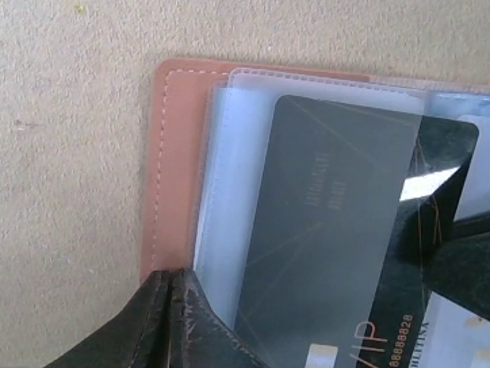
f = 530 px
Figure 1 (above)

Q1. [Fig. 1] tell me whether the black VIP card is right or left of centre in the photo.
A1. right

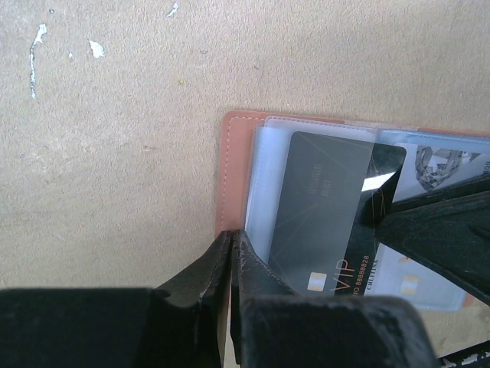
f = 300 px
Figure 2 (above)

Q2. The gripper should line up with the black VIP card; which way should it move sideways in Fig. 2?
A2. right

